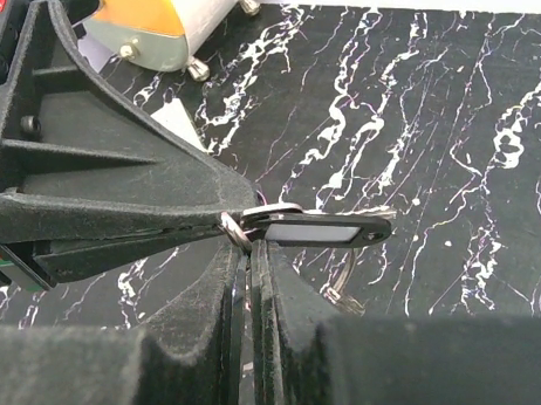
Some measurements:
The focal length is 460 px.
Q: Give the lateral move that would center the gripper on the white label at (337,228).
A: 33 millimeters right
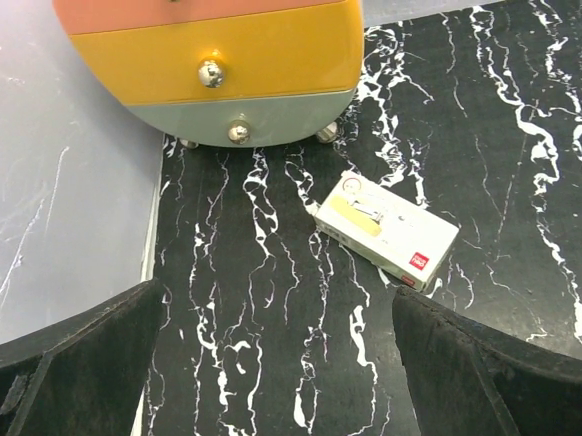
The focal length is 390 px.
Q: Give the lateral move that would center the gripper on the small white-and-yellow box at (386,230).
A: 95 millimeters right
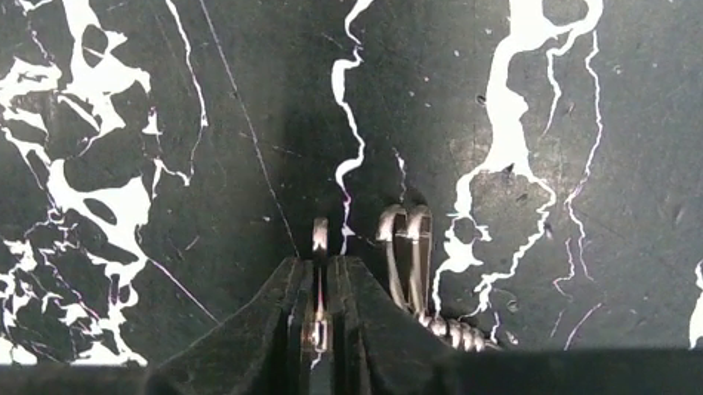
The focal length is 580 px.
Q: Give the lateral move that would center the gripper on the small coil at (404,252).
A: 26 millimeters right
